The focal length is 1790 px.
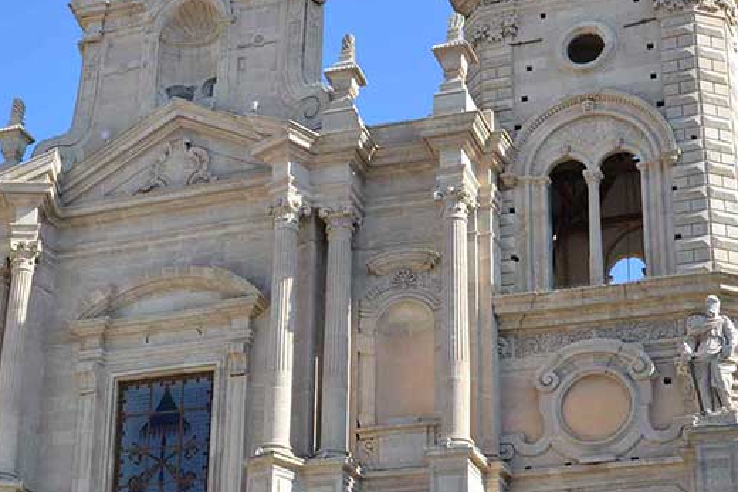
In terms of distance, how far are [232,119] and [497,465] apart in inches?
281

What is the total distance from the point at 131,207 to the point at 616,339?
25.8ft

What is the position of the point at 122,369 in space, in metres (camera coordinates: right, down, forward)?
(-3.67, 1.84, 26.63)

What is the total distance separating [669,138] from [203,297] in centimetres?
718

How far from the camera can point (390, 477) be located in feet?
80.0

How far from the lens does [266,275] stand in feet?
86.3

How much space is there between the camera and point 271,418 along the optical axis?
24375 millimetres

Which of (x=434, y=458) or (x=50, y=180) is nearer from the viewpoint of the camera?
(x=434, y=458)

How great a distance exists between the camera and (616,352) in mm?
24466

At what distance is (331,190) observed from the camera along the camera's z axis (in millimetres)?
25998

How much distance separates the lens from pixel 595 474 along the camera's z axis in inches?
939

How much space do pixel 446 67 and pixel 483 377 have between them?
4879mm

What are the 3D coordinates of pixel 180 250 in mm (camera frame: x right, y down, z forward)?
(-2850, 65, 27096)

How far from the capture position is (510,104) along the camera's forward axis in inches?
1071

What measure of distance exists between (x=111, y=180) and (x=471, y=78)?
5878 mm

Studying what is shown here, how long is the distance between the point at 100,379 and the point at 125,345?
63 cm

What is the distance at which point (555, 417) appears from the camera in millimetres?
24402

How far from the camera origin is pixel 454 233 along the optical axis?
2505 centimetres

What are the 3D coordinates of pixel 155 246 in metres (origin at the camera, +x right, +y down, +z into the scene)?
(-3.26, 0.00, 27.30)
